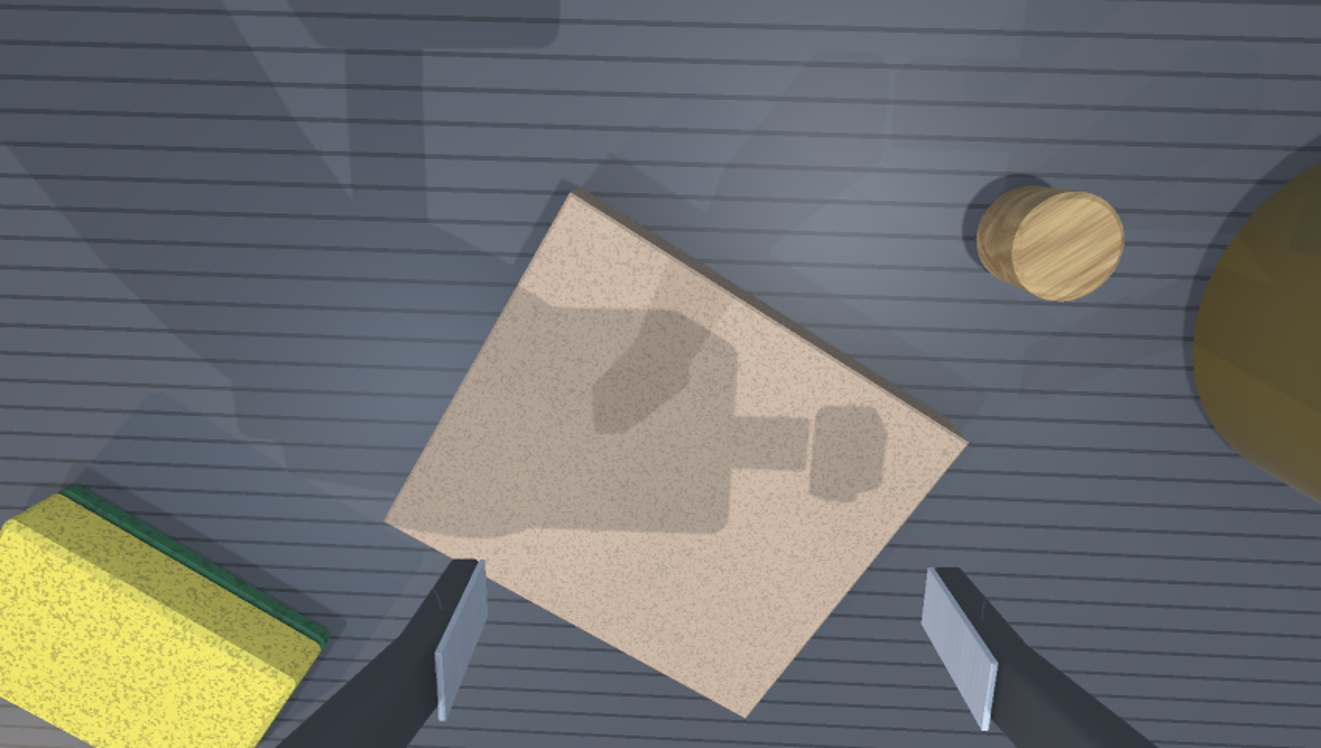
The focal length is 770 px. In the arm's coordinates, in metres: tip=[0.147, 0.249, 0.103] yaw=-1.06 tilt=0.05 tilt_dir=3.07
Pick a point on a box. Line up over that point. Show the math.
Box: pixel (670, 458)
Spot straight below the gripper: (701, 479)
Offset right in the image: about -0.008 m
Offset up in the image: about 0.006 m
Image right, in the arm's axes = (cos(yaw), sin(yaw)) = (cos(-1.06), sin(-1.06)) = (0.489, -0.872)
Image up, in the arm's axes = (-sin(yaw), cos(yaw)) = (0.872, 0.489)
Move = offset right * image right + offset up * image up = -0.008 * (0.489, -0.872) + 0.006 * (0.872, 0.489) = (0.001, 0.010) m
Goal = tip + move = (0.147, 0.249) + (0.001, 0.010) = (0.148, 0.259) m
Distance to move = sqrt(0.001^2 + 0.010^2) = 0.010 m
Lined up before moving (within 0.02 m)? 0.010 < 0.02, so yes
